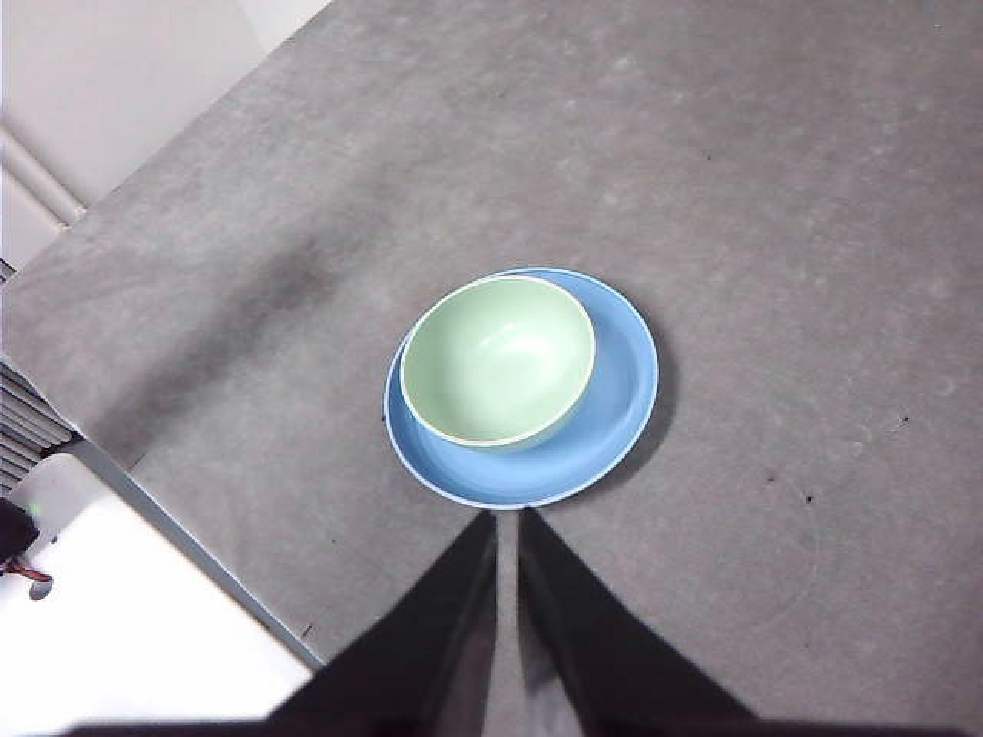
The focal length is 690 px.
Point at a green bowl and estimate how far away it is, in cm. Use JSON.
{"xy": [496, 367], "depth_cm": 51.6}
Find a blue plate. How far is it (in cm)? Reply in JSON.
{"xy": [533, 476], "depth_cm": 46.8}
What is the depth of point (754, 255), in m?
0.53
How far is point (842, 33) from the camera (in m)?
0.64
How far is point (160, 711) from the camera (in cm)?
44.9
